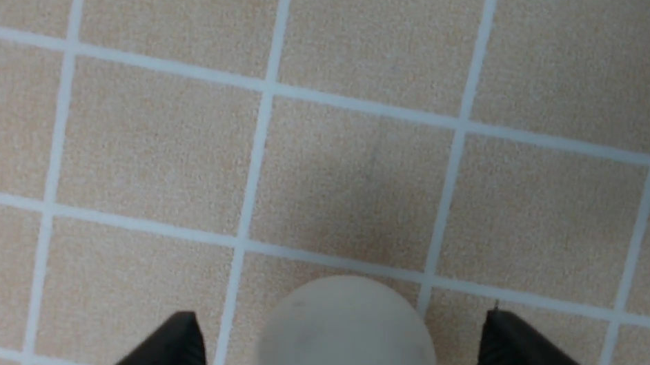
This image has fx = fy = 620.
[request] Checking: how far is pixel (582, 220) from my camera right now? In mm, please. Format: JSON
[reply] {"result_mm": 151}
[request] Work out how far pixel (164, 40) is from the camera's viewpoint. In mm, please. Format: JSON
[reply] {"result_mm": 149}
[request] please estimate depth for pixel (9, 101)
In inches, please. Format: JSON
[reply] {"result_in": 5.9}
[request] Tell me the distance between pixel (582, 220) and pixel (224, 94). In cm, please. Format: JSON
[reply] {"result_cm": 9.2}
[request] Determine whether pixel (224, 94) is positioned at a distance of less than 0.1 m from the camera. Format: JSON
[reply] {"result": false}
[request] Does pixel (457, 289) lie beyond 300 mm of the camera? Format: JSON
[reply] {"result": false}
